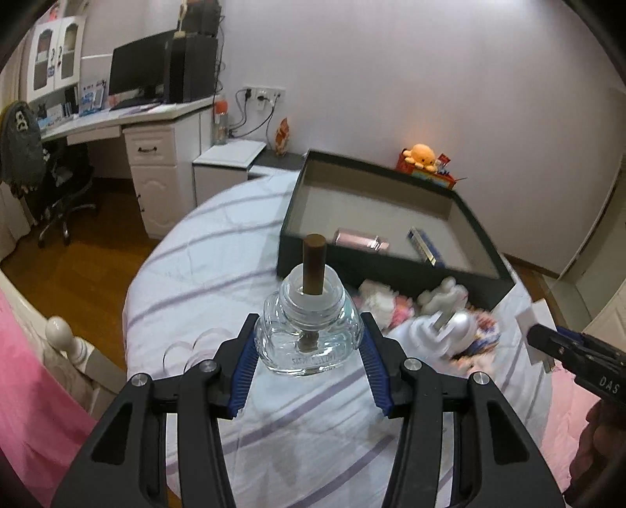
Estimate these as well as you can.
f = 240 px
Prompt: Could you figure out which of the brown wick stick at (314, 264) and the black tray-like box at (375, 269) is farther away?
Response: the black tray-like box

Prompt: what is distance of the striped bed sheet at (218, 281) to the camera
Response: 21.4 cm

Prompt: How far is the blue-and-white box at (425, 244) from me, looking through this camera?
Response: 29.1 cm

